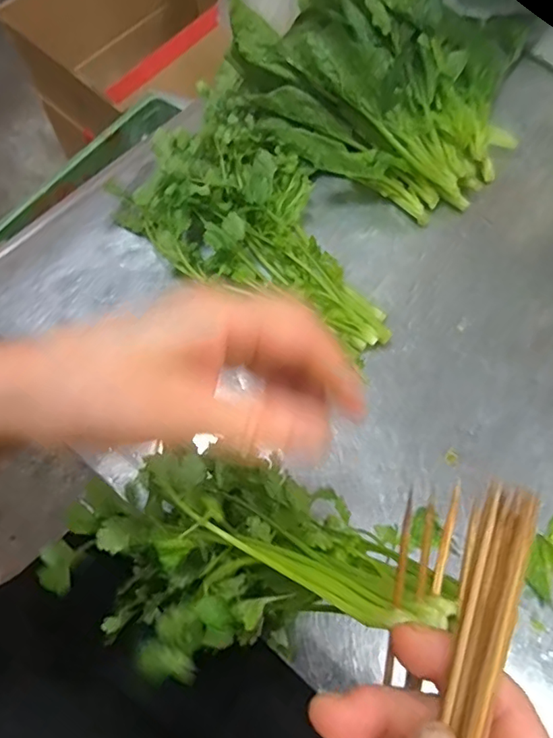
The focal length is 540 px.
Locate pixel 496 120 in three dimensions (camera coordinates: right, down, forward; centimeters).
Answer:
(21.9, -24.7, 52.9)

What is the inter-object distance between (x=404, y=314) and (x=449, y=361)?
0.175 feet

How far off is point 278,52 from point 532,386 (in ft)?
1.135

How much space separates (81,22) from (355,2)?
2.746ft

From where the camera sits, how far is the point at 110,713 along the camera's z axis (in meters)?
0.246

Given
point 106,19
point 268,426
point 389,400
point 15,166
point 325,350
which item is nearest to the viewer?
point 268,426

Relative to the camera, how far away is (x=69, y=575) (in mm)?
333

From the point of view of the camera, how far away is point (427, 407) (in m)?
0.421

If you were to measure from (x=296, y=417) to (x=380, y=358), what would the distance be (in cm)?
25.2

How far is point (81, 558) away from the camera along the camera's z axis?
0.338 meters

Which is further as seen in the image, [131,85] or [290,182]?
[131,85]

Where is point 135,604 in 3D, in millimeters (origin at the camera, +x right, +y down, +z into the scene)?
(-88, 147, 342)

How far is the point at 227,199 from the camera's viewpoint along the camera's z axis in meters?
0.456

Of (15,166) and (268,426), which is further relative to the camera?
(15,166)

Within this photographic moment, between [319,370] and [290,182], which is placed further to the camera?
[290,182]

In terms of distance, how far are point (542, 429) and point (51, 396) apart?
36.8cm

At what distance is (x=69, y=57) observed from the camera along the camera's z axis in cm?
107.2

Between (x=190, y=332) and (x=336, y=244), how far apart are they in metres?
0.310

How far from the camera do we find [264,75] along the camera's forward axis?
0.481 meters

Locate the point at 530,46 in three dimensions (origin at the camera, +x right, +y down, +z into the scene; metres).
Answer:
(0.274, -0.347, 0.573)

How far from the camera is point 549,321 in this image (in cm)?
44.7

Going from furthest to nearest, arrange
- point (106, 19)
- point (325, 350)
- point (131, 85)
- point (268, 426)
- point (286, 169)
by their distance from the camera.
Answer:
1. point (106, 19)
2. point (131, 85)
3. point (286, 169)
4. point (325, 350)
5. point (268, 426)

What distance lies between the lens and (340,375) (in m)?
0.212
